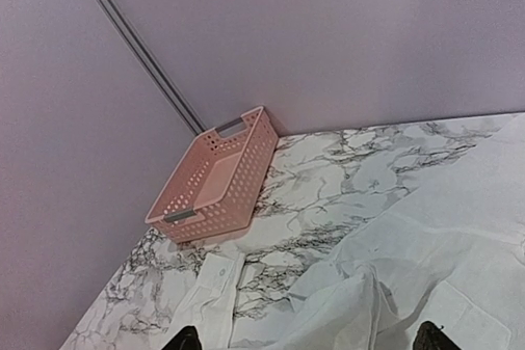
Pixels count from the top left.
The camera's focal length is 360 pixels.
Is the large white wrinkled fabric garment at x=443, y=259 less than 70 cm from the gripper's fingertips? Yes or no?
Yes.
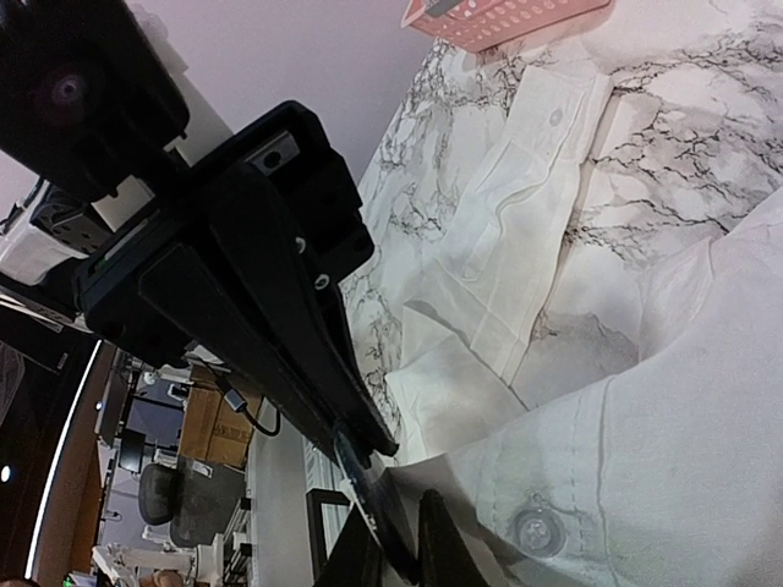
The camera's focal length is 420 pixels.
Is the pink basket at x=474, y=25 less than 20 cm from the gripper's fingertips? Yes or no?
No.
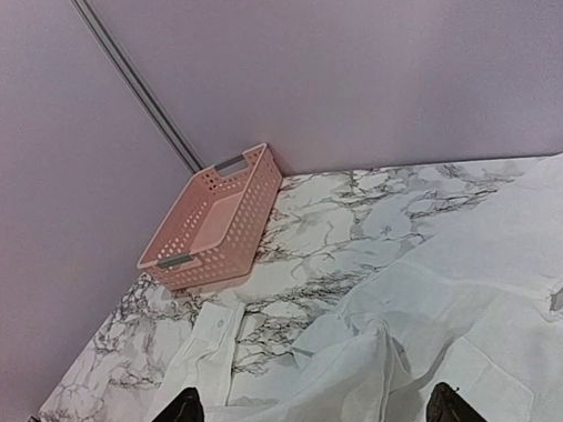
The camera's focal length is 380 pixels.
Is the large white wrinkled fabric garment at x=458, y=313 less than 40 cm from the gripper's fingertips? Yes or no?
Yes.
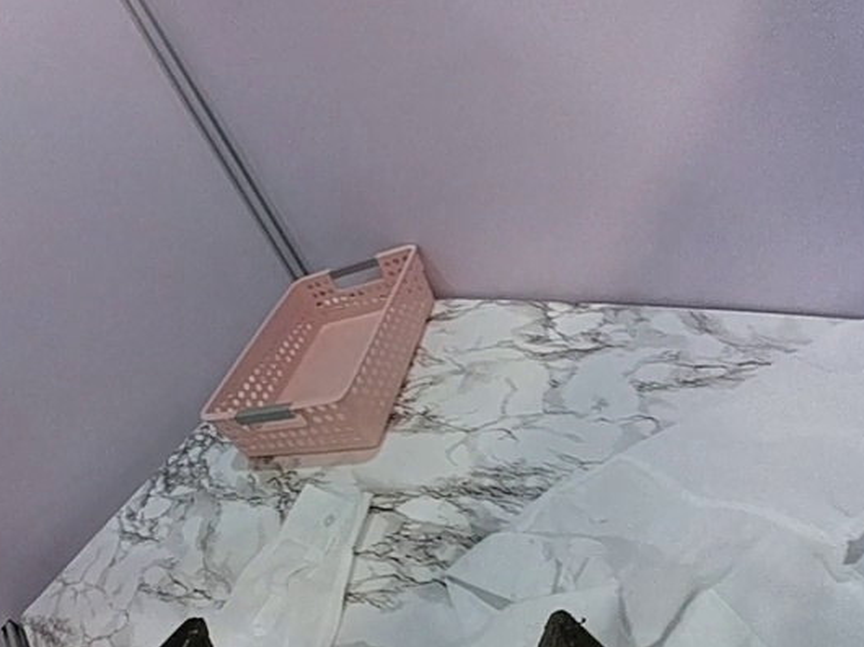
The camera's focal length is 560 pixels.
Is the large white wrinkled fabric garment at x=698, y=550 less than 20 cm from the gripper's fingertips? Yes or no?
No.
